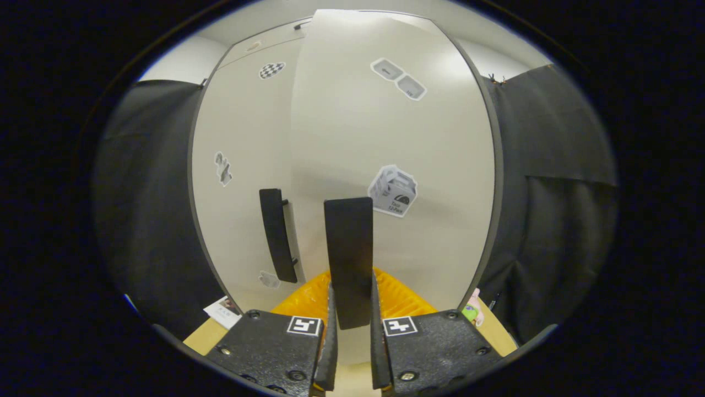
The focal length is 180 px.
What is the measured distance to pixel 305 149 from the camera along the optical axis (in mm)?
134

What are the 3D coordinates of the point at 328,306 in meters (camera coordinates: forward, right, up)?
(0.087, -0.015, -0.069)

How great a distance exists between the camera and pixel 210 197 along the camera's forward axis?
0.744ft

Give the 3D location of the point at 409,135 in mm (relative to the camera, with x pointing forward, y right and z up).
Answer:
(142, 50, 67)

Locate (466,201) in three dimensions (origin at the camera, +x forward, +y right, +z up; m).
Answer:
(0.168, 0.125, 0.002)

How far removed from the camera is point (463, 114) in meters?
0.142

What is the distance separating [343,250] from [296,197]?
2.54 inches

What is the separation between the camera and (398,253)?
0.561 ft

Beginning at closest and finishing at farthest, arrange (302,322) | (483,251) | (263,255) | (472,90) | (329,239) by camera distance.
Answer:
(302,322) → (329,239) → (472,90) → (483,251) → (263,255)

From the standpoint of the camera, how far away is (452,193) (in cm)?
16.2

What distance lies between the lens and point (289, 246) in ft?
0.763

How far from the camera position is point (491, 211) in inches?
7.14

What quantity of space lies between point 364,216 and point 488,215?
0.597 feet

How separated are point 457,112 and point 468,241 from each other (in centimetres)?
17.3

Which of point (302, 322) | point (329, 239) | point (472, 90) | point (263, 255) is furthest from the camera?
point (263, 255)

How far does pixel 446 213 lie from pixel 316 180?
0.134 metres

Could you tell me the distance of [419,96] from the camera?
0.434 ft

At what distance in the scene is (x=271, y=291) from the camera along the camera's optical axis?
0.861 ft

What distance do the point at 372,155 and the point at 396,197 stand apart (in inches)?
1.86

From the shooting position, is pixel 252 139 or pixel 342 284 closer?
pixel 342 284

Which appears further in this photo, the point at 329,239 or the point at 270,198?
the point at 270,198

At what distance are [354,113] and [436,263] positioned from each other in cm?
20.1

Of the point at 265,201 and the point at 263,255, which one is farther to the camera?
the point at 263,255
